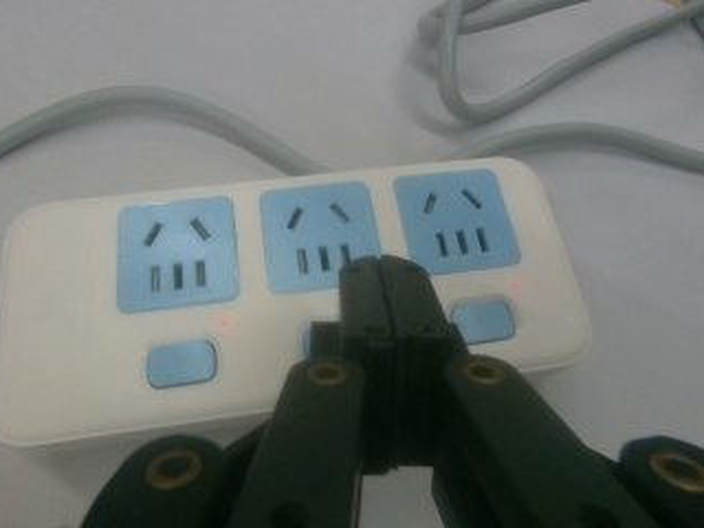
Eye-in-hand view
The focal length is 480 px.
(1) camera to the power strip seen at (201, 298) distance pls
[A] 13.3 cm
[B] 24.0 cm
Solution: A
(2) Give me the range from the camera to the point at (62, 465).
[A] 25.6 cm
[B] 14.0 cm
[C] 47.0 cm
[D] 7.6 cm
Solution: B
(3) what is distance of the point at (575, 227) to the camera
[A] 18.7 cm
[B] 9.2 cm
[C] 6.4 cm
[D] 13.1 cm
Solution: A
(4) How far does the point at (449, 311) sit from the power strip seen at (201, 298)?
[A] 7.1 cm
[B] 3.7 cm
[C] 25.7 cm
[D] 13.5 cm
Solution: A
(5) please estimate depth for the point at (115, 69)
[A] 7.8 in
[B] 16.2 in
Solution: A
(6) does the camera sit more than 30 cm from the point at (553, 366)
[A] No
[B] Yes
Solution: A
